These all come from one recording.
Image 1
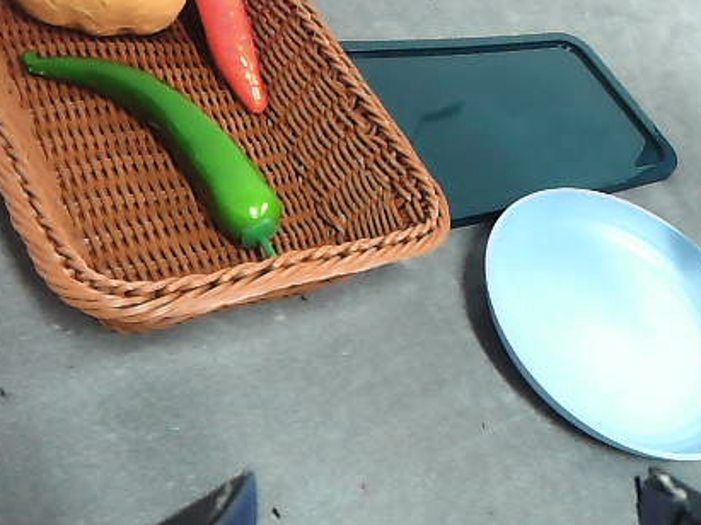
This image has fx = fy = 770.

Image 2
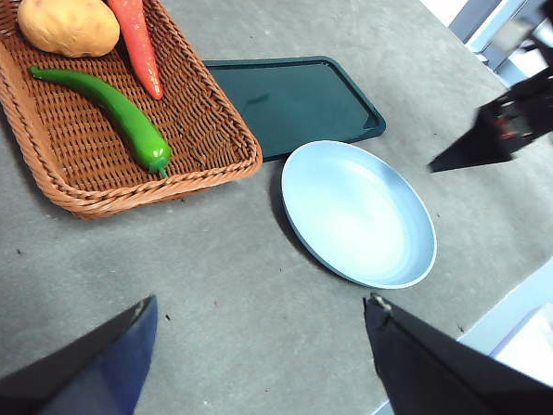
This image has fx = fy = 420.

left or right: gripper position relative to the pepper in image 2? right
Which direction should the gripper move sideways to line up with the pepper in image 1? left
